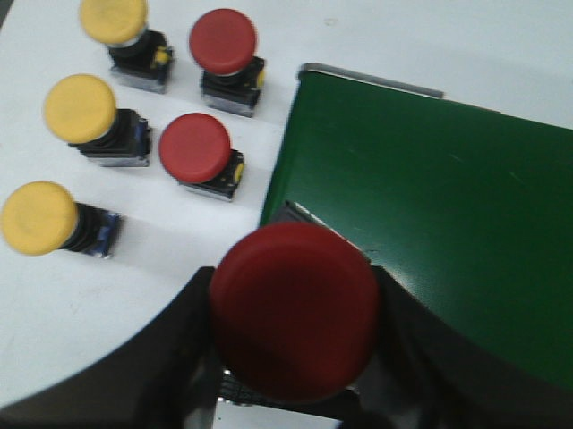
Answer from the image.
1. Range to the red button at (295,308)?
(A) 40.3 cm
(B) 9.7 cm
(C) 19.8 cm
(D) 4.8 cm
B
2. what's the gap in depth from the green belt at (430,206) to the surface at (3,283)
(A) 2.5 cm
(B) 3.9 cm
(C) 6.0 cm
C
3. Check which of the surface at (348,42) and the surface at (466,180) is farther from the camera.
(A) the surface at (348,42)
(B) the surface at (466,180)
A
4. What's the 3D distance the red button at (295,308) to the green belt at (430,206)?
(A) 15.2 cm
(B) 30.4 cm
A
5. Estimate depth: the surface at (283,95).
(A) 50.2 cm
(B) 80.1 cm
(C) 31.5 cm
C
